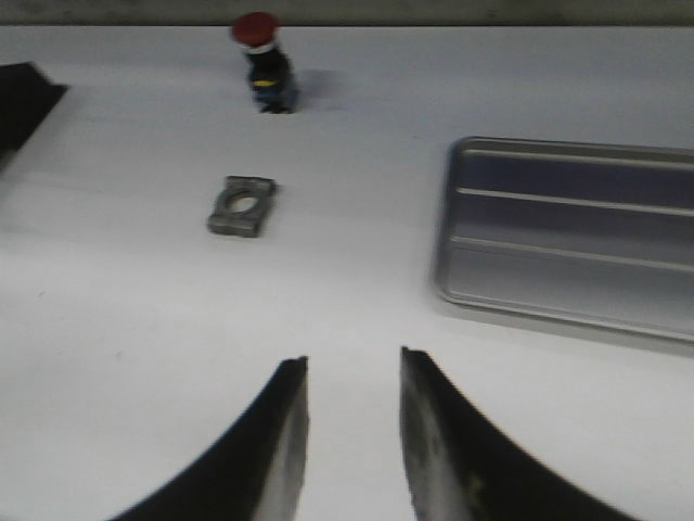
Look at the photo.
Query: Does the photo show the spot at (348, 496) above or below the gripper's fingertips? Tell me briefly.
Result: The spot at (348, 496) appears below the gripper's fingertips in the photo.
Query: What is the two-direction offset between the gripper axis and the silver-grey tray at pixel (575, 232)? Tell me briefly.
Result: Go 15.0 cm to the right and 4.2 cm down.
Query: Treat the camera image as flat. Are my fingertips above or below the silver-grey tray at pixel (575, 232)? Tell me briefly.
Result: The fingertips appear below the silver-grey tray at pixel (575, 232) in the camera image.
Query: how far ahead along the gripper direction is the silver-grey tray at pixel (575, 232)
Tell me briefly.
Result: 23.2 cm along the approach axis.
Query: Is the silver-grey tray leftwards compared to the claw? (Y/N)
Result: N
